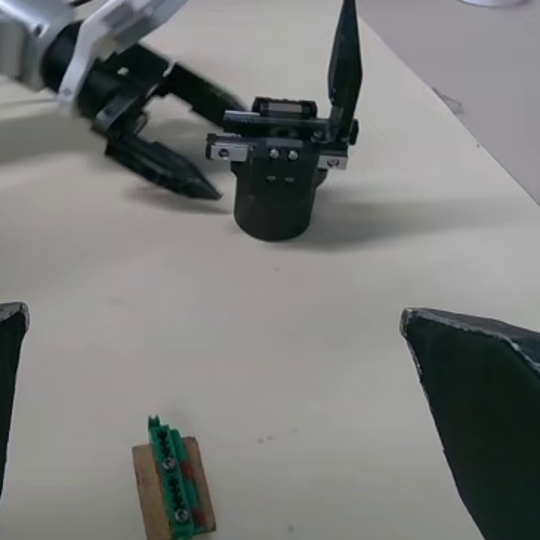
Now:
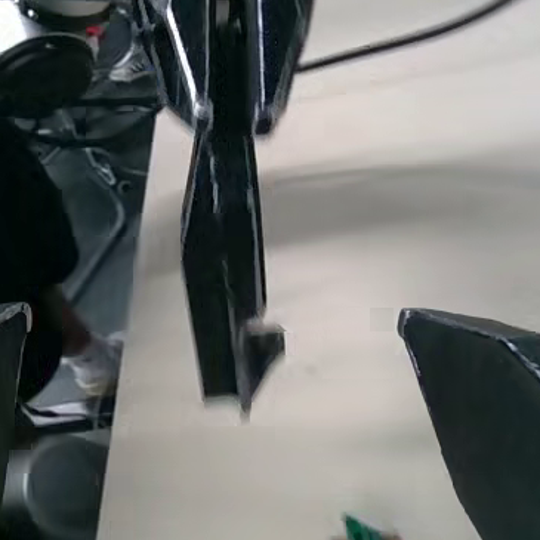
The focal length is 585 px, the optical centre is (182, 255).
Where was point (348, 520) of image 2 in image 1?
[152, 422]
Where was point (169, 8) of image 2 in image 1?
moved
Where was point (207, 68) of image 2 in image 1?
moved
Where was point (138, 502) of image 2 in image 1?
out of view
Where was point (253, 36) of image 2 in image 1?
moved
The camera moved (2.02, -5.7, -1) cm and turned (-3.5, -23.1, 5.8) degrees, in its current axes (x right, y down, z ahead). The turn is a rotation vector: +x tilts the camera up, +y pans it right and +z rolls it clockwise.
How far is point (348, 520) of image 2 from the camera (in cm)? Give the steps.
In image 1: (152, 422)
Lens distortion: small
Corrected for the turn = (152, 422) rotated by (3.5, 23.1, -5.8) degrees = (412, 383)
Disparity in y = 383 - 520 = -137 px
Pixels from centre = 383 - 255 = 128 px
Depth = (focal length · move down - pixels from centre · move ahead) / disparity = (585 · (-5.7) - 128 · (-1)) / (-137) = (-3334.5 - (-128)) / (-137) = -3206.5 / (-137) = 23.4 cm
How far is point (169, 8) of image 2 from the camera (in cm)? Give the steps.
In image 1: it moved, so can't triangulate
Depth by eye ≈ 10.5 cm
